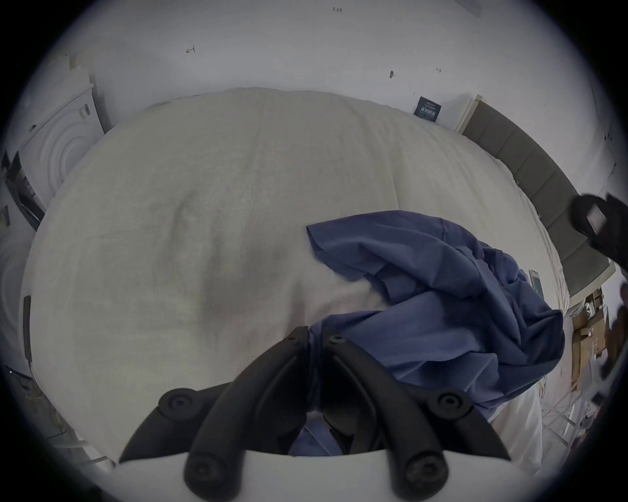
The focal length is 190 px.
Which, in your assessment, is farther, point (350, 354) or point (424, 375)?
point (424, 375)

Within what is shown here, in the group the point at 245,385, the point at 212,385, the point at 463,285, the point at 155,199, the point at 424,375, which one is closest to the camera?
the point at 245,385

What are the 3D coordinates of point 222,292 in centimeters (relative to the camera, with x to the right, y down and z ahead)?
(-8.4, 3.8, 15.7)

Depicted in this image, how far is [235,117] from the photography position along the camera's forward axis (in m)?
0.347

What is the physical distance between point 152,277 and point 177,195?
11.8cm

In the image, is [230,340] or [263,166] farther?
[263,166]

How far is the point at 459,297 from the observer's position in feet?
0.542

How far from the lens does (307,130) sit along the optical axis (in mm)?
332

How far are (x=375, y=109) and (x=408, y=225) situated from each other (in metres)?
0.635

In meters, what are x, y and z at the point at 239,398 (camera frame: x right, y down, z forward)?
(-0.024, 0.048, 0.045)

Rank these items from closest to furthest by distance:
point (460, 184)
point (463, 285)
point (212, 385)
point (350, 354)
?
point (350, 354) < point (212, 385) < point (463, 285) < point (460, 184)

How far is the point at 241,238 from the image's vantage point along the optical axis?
0.187m

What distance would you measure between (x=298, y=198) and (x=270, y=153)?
116 mm

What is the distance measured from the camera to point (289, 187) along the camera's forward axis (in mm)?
233

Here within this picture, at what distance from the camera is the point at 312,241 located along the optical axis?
0.197 m

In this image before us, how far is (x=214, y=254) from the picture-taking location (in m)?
0.173

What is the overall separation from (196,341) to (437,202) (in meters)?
0.391

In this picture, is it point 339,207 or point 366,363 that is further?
point 339,207

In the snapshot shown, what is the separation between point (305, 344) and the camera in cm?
8.6

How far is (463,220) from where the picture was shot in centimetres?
27.3

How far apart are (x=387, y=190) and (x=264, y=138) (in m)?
0.235

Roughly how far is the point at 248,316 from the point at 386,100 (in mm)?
1143

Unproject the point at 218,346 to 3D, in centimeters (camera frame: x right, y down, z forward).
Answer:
(-8.2, 8.1, 13.3)
